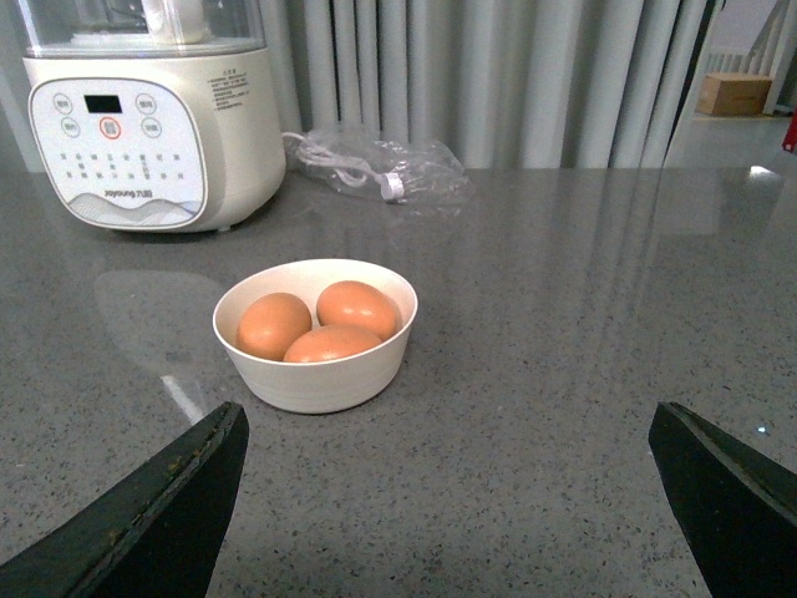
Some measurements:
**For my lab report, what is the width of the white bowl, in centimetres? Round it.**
11 cm

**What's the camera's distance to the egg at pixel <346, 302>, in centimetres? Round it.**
31 cm

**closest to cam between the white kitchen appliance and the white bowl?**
the white bowl

